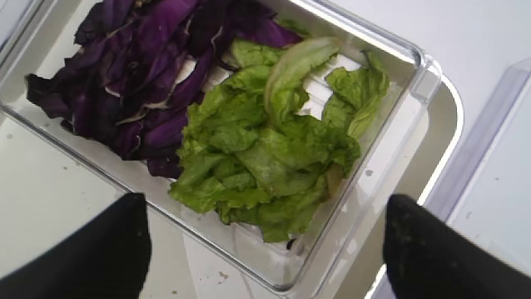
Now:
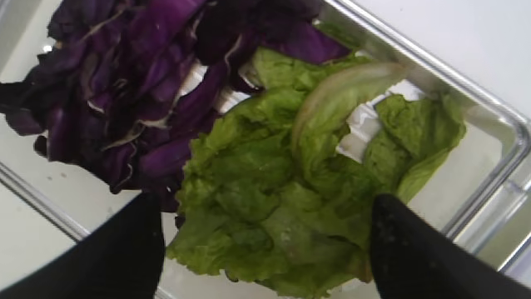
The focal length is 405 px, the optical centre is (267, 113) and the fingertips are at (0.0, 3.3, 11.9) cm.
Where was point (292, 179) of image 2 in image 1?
[266, 126]
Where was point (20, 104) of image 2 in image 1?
[52, 90]
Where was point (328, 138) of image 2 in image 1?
[291, 95]
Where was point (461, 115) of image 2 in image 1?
[383, 68]
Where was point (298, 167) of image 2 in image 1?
[271, 118]
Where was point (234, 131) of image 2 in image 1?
[220, 97]
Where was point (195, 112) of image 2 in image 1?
[189, 92]
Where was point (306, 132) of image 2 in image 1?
[274, 91]
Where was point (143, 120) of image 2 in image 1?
[148, 103]
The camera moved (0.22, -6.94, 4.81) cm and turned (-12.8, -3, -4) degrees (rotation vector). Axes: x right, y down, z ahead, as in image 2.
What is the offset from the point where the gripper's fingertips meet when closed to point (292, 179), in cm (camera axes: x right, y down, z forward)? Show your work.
In image 1: (266, 126)
Lens distortion: small
Without the rotation = (266, 126) rotated by (12.8, 3, 4) degrees = (290, 35)
Shift in y = 35 - 179 = -144 px
Pixels from centre = 35 - 113 = -78 px
Depth = (focal length * move down - pixels from centre * move ahead) / shift = (405 * (-6.94) - (-78) * 4.81) / (-144) = (-2810.7 - (-375.18)) / (-144) = -2435.52 / (-144) = 16.9 cm
Right of the camera = (x - centre x) * depth / focal length = (292 - 267) * 16.9 / 405 = 1.0 cm
Down from the camera = (y - centre y) * depth / focal length = (179 - 113) * 16.9 / 405 = 2.8 cm
Offset = (right, down, depth) - fingertips = (1.0, 2.8, 16.9) - (0.0, 3.3, 11.9) = (1.0, -0.5, 5.0) cm
If I closed now, would that point be between the fingertips? no
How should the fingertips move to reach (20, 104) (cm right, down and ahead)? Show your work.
In image 1: (52, 90)
Lens distortion: small
Without the rotation = (52, 90) rotated by (12.8, 3, 4) degrees = (75, -16)
Shift in y = -16 - 104 = -120 px
Pixels from centre = -16 - 113 = -129 px
Depth = (focal length * move down - pixels from centre * move ahead) / shift = (405 * (-6.94) - (-129) * 4.81) / (-120) = (-2810.7 - (-620.49)) / (-120) = -2190.21 / (-120) = 18.3 cm
Right of the camera = (x - centre x) * depth / focal length = (20 - 267) * 18.3 / 405 = -11.2 cm
Down from the camera = (y - centre y) * depth / focal length = (104 - 113) * 18.3 / 405 = -0.4 cm
Offset = (right, down, depth) - fingertips = (-11.2, -0.4, 18.3) - (0.0, 3.3, 11.9) = (-11.2, -3.7, 6.4) cm
If I closed now, would that point be between the fingertips? no
